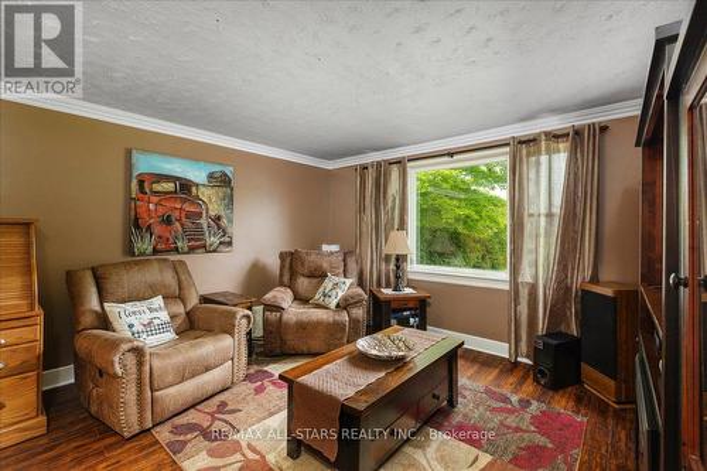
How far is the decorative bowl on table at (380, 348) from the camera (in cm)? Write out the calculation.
Opposite edges: (356, 346), (413, 346)
Physical span: about 37.5 cm
Apparent span = 413 - 356 = 57 px
Focal length: about 310 px
Depth = focal length * physical span / apparent span = 310 * 37.5 / 57 = 203.9 cm
